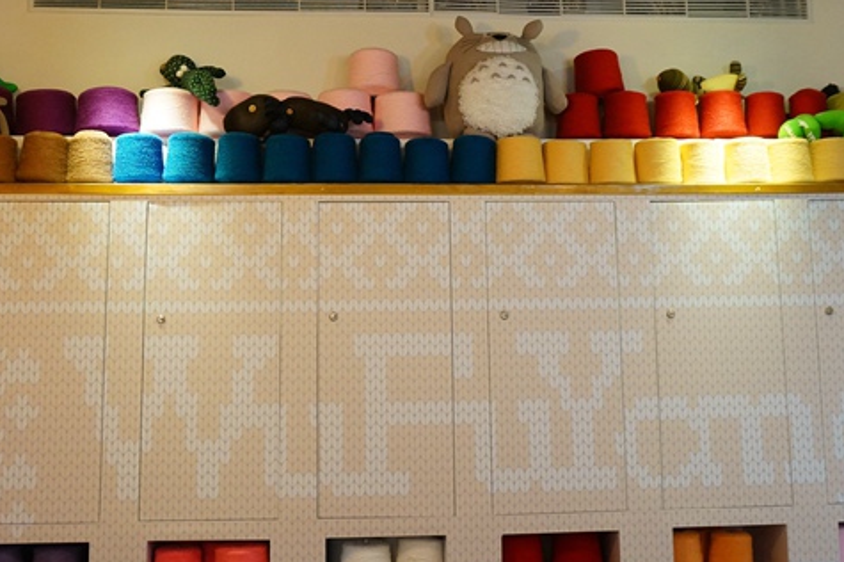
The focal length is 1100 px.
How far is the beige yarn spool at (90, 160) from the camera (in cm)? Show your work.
Opposite edges: (90, 130), (90, 183)
Physical size: about 18.6 cm
Apparent size = 183 - 130 = 53 px
Depth = focal length * physical size / apparent size = 1100 * 18.6 / 53 = 386.0 cm
